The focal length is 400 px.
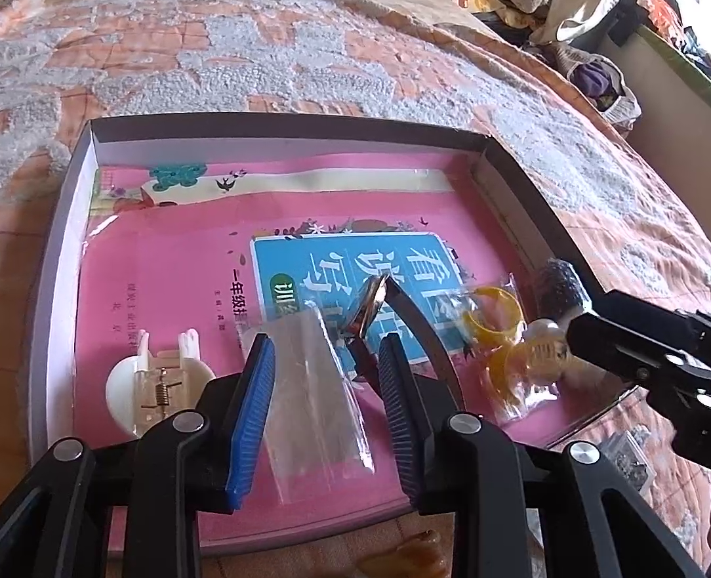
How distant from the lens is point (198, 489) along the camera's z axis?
0.211 ft

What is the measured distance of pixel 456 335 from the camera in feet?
0.72

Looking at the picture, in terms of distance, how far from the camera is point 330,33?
0.44 metres

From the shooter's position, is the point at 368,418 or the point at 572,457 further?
the point at 368,418

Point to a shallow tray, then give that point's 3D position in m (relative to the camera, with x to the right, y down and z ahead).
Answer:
(64,292), at (-0.132, 0.005, 0.150)

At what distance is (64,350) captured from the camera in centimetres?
14.1

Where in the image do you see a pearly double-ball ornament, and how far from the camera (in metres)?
[543,351], 0.185 metres

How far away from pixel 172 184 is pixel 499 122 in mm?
359

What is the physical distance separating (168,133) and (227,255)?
0.300 feet

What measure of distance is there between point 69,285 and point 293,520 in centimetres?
14.6

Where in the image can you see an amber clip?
[418,554]

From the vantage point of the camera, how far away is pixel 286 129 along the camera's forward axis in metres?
0.24

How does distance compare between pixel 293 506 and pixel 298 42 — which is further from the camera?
pixel 298 42

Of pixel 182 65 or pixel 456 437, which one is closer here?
pixel 456 437

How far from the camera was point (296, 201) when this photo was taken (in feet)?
0.80

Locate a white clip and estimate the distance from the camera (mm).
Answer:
(156, 384), 126 mm

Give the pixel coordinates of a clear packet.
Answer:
(313,410)

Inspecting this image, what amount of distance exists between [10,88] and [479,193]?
1.423ft

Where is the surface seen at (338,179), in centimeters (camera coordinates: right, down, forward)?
(-1.1, -7.4, 26.6)

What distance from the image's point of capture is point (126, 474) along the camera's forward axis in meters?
0.06

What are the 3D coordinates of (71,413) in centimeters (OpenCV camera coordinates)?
(-11.8, 5.6, 13.5)

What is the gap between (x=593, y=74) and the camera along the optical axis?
118.2 centimetres
